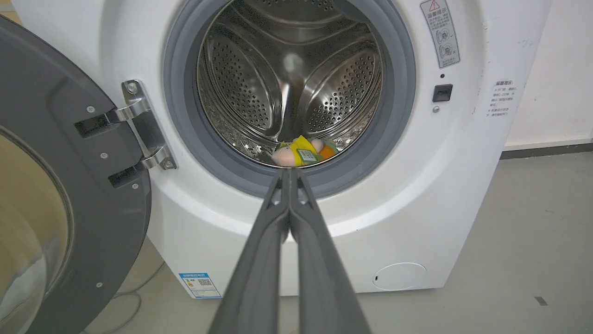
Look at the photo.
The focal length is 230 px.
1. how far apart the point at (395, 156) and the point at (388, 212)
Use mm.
102
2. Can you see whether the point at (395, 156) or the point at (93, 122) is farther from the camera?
point at (395, 156)
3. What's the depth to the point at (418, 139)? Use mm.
336
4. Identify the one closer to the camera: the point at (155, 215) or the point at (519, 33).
point at (519, 33)
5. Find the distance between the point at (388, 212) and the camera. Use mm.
390
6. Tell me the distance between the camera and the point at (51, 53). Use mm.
228
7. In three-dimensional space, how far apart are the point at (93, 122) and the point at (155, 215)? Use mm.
199
